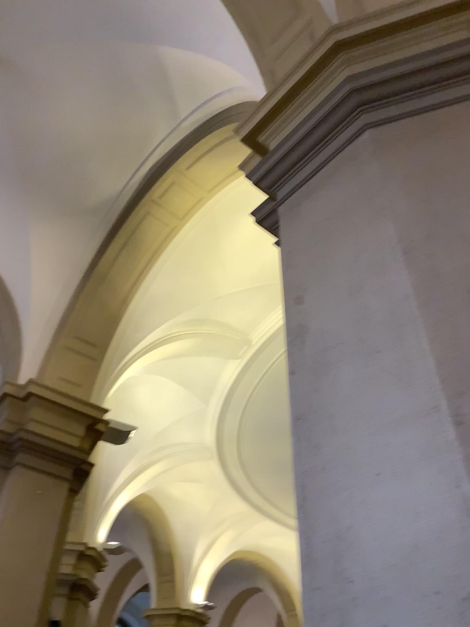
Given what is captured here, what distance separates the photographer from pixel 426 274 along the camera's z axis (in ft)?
5.44

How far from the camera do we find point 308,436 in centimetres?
172

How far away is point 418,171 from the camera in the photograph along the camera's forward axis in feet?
6.55

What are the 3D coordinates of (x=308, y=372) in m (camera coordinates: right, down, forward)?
(0.26, 0.21, 1.86)

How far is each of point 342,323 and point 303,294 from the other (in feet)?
1.02

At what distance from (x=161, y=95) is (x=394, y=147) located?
10.8 ft

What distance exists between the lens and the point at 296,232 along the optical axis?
7.84 feet

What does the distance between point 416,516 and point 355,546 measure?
198 mm

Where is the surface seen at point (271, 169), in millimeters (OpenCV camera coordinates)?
(186, -745, 2721)

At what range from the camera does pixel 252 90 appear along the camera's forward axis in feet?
12.8

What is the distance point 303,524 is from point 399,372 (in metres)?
0.53

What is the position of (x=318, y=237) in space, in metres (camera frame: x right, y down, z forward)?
(0.35, -0.32, 2.21)

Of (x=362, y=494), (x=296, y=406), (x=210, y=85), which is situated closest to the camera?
(x=362, y=494)

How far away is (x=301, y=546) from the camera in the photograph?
5.00 ft

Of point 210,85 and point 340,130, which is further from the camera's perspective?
point 210,85

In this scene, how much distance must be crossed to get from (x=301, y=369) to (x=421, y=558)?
792 mm

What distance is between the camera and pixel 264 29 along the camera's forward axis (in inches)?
135

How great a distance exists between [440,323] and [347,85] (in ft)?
4.72

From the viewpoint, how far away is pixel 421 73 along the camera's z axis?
2.31 meters

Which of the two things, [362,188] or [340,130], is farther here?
[340,130]

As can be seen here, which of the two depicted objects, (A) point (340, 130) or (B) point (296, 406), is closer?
(B) point (296, 406)

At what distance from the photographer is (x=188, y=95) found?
4727 millimetres

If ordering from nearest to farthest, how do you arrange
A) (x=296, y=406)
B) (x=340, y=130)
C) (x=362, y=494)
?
(x=362, y=494), (x=296, y=406), (x=340, y=130)
